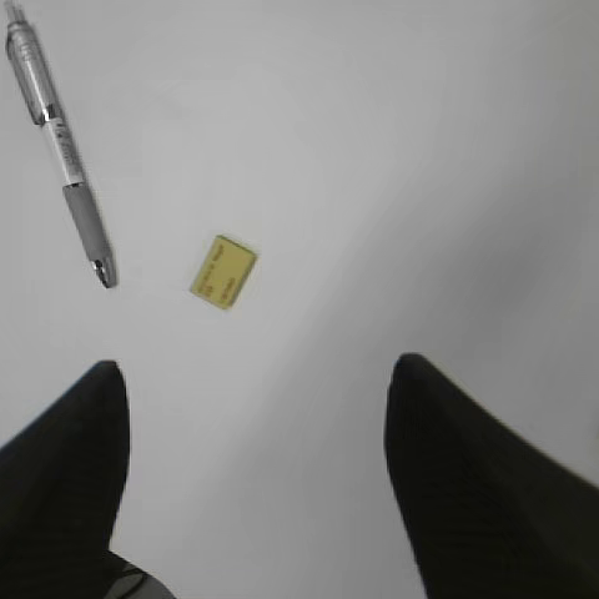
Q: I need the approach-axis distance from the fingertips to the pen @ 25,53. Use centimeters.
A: 22.2 centimeters.
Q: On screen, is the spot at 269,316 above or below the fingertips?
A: Above.
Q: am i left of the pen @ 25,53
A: No.
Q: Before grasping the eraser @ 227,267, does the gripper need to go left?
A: Yes.
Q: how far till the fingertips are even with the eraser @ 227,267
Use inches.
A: 7.0 inches.
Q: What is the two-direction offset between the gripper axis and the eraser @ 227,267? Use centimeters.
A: Left 1.2 centimeters, then down 4.8 centimeters.
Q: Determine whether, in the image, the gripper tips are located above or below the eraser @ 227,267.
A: Below.
